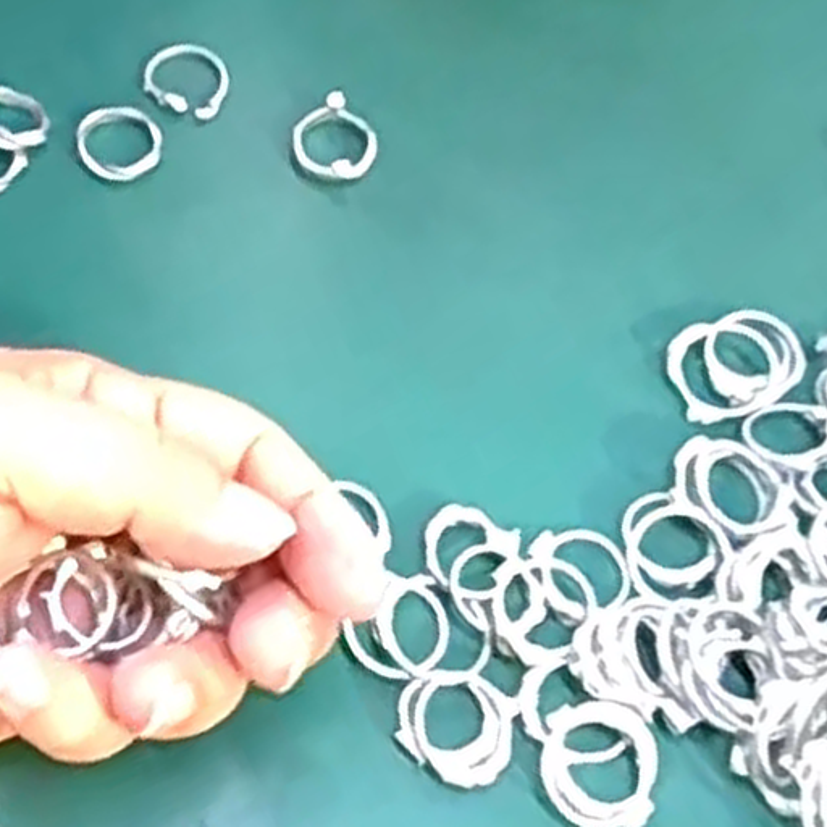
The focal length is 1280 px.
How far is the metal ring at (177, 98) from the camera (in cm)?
32.9
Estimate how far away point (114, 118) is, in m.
0.317
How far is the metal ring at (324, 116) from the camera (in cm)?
32.2
